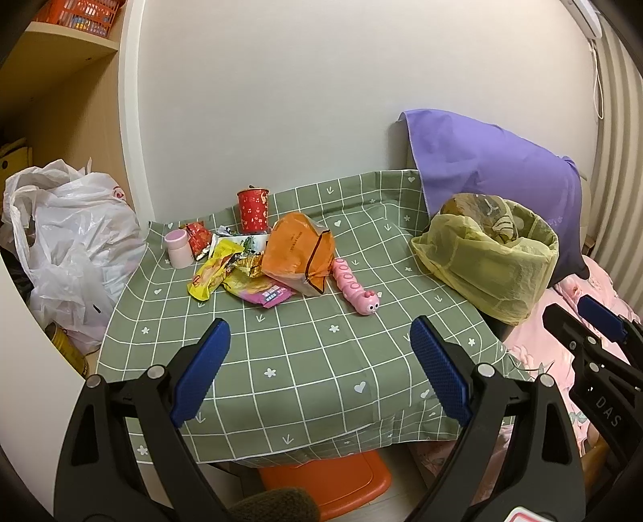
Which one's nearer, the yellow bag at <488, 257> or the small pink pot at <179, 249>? yellow bag
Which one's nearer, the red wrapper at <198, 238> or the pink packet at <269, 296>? pink packet
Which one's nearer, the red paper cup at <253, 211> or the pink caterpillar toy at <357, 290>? pink caterpillar toy
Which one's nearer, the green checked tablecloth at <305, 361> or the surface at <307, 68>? green checked tablecloth at <305, 361>
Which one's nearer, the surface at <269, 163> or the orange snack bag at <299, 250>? orange snack bag at <299, 250>
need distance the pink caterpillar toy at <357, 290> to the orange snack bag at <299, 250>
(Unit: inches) 4.3
